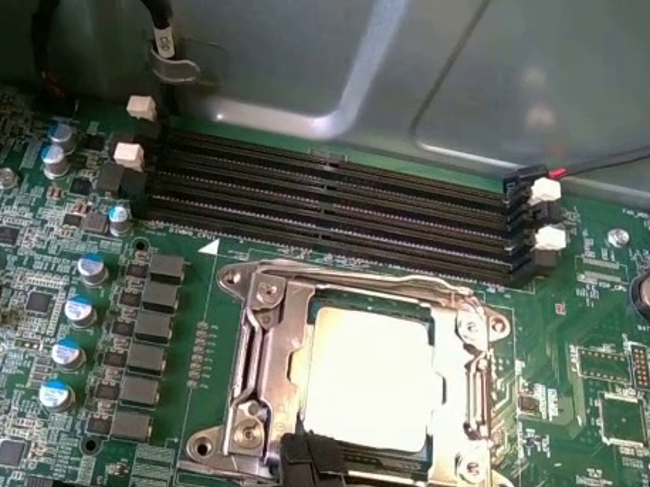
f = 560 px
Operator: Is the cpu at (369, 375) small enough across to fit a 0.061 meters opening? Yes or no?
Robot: yes
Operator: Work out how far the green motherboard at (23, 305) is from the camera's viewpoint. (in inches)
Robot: approx. 6.9 inches
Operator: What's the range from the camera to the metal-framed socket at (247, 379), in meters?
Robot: approx. 0.171 meters
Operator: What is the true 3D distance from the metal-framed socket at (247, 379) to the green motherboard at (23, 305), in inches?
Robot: approx. 2.9 inches
